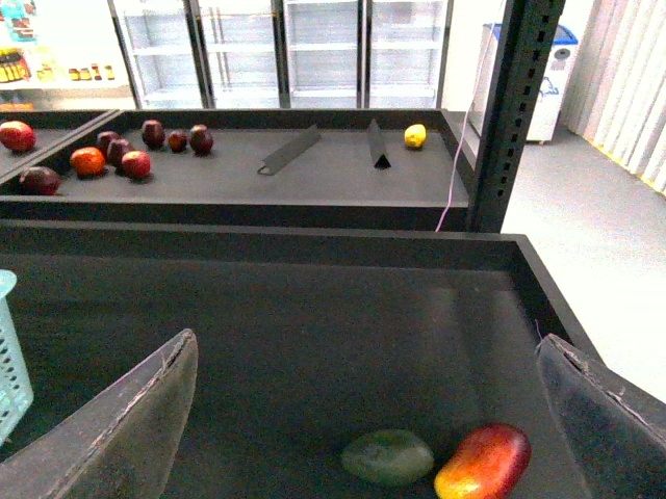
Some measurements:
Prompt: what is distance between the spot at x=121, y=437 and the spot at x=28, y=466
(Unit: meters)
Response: 0.013 metres

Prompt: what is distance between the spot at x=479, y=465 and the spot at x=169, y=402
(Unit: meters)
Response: 0.455 metres

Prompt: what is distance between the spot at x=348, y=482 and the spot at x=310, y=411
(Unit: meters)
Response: 0.108 metres

